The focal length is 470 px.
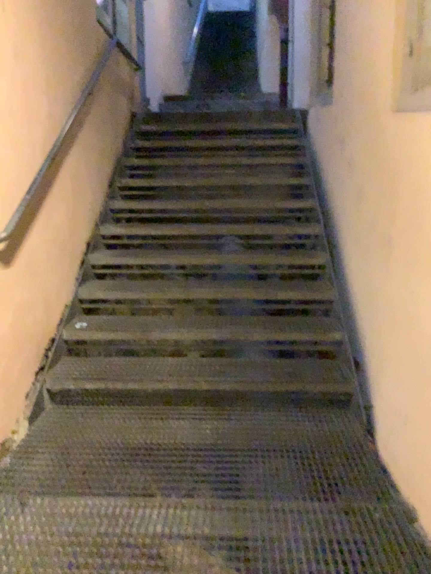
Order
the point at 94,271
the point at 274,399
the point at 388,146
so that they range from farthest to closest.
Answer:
1. the point at 94,271
2. the point at 274,399
3. the point at 388,146

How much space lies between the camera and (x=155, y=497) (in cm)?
181

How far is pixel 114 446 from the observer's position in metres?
2.15

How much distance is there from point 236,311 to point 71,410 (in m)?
1.30

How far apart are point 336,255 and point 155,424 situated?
6.00 ft

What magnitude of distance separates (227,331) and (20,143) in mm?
1474

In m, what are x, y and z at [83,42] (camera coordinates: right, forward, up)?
(-0.94, 3.38, 1.70)

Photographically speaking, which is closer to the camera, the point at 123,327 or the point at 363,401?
the point at 363,401

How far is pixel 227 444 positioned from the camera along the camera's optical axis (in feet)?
7.06

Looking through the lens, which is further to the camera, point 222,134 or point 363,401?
point 222,134

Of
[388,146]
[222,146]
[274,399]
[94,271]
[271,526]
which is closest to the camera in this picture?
[271,526]

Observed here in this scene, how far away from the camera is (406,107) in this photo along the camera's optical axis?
6.86ft

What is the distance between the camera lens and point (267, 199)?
3684 mm

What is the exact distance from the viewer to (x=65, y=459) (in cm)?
204

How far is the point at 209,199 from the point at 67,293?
4.45 feet

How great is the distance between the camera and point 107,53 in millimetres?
4000

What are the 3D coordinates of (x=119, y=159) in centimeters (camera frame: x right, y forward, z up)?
(-87, 430, 111)

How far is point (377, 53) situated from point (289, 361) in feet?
5.60

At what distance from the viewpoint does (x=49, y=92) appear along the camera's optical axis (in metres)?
2.72

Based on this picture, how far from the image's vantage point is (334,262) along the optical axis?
11.2 feet

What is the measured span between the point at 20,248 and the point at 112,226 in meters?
1.24

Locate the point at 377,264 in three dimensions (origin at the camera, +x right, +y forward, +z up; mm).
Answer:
(860, 2502, 85)

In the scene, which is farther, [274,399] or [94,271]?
[94,271]
